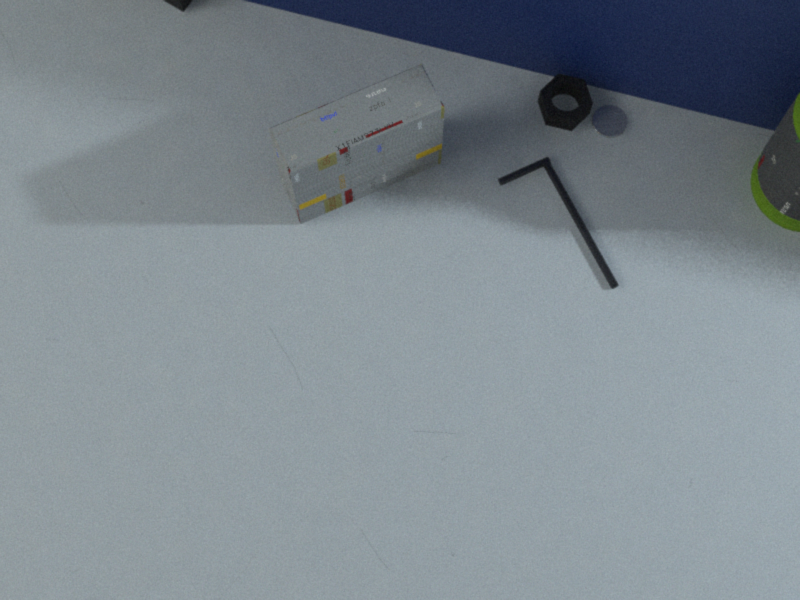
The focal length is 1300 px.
<question>How distant is the coin seen at [609, 121] from the hex key seen at [570, 209] in centimeters? No need to be exact. Reply in plain English.</question>
<answer>It's about 6 cm.</answer>
<question>what is distance between the nut seen at [566, 88] and the point at [298, 143]
[centimeters] No need to be exact. Reply in plain English.</question>
<answer>Around 17 cm.</answer>
<question>The box seen at [359, 143] to the point at [539, 12], how far in centimeters? No need to be exact. Reply in plain English.</question>
<answer>Around 12 cm.</answer>
<question>Quick one: depth of the hex key seen at [570, 209] in centimeters? No need to be exact. Reply in plain English.</question>
<answer>The depth is 70 cm.</answer>
<question>Quick check: how far is the point at [597, 13] from the point at [714, 246] in centimeters? No need to be exact. Reply in plain English.</question>
<answer>Close to 14 cm.</answer>
<question>What distance separates the box seen at [359, 143] from the camera in centimeters? No need to be exact. Reply in plain English.</question>
<answer>Around 64 cm.</answer>
<question>Measure the point at [173, 496] to the point at [687, 339], straight line. [centimeters] No need to be exact. Reply in plain English.</question>
<answer>Somewhere around 28 cm.</answer>
<question>What's the z-distance of the coin seen at [609, 121] from the camera in centimeters? No need to be exact. Reply in plain English.</question>
<answer>72 cm.</answer>
